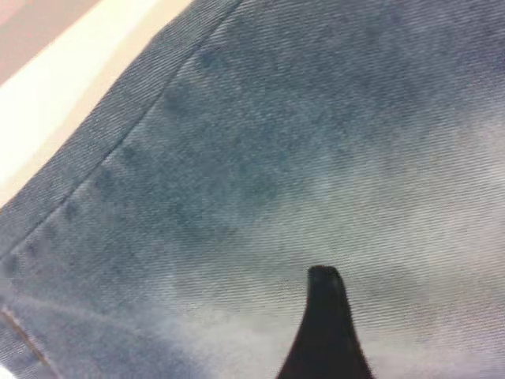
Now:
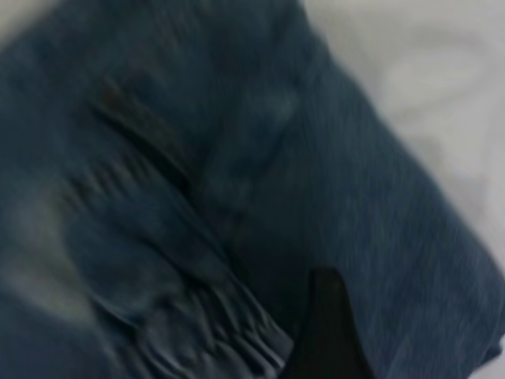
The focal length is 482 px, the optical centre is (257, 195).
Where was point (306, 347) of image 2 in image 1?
on the gripper
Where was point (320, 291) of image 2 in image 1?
on the gripper
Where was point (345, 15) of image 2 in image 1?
out of view
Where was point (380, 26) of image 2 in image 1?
out of view
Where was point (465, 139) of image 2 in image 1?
out of view
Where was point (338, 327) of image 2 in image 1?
on the gripper
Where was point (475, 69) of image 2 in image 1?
out of view
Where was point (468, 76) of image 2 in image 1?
out of view
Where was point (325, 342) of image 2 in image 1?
on the gripper
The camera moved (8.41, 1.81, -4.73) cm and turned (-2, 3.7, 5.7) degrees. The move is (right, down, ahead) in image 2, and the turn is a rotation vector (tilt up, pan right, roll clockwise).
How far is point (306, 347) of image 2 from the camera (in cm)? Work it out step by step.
Match in image 1: it moves with the camera, so can't triangulate
Depth ≈ 8.8 cm
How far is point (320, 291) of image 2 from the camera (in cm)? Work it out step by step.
Match in image 1: it moves with the camera, so can't triangulate
Depth ≈ 11.0 cm
